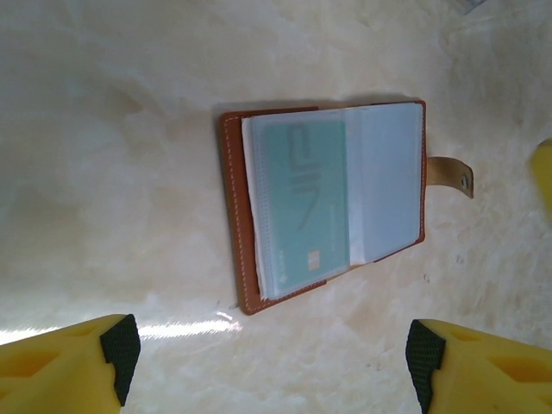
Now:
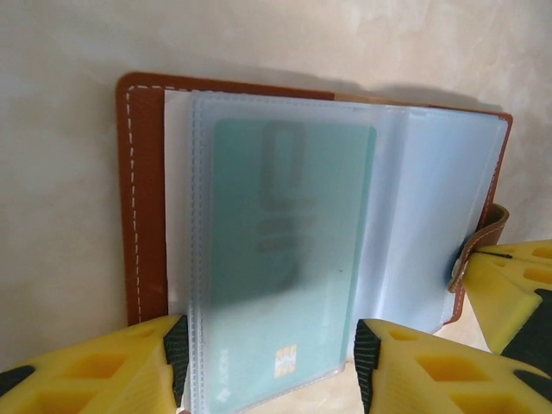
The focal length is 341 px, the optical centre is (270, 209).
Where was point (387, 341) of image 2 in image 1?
on the gripper
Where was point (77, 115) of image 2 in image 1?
[108, 107]
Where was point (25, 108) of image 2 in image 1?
[81, 102]
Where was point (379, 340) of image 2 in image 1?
on the gripper
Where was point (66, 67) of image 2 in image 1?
[104, 81]
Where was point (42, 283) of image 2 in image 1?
[83, 206]
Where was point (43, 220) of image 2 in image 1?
[86, 167]
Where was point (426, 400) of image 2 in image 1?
on the gripper
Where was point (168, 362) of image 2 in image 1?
on the gripper
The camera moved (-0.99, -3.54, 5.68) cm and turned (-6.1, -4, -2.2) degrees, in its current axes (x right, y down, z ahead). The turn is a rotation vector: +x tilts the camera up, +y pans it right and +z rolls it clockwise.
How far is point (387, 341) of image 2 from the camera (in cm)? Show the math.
Same point in image 1: it moves with the camera, so can't triangulate
Depth by eye ≈ 7.5 cm
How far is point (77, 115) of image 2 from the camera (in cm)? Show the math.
Same point in image 1: (108, 107)
Lens distortion: small
With the camera's turn undone = (108, 107) rotated by (6.1, 4, 2.2) degrees = (135, 64)
Disparity in x = 135 - 77 = 58 px
Pixels from centre = 135 - 270 = -135 px
Depth = (focal length * move right - pixels from centre * move ahead) / disparity = (341 * (-0.99) - (-135) * 5.68) / 58 = (-337.59 - (-766.8)) / 58 = 429.21 / 58 = 7.4 cm
